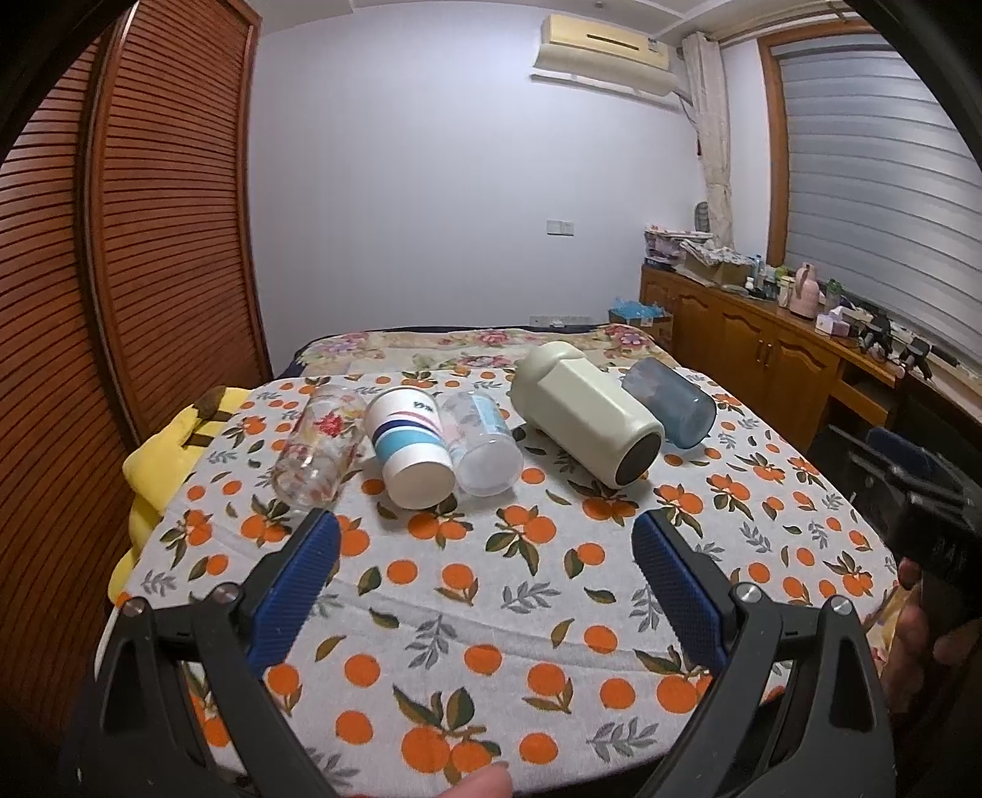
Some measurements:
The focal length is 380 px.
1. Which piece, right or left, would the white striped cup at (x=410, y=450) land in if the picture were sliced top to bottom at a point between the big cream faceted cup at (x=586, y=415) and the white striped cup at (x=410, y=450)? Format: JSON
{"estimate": "left"}
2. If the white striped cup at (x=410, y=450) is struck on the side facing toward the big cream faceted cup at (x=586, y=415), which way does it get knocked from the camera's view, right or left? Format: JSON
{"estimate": "left"}
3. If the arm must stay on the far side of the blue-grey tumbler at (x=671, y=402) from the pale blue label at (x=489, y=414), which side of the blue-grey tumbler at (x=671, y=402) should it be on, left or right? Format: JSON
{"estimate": "right"}
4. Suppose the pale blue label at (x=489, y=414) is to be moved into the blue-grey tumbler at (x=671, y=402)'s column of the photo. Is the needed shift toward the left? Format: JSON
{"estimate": "no"}
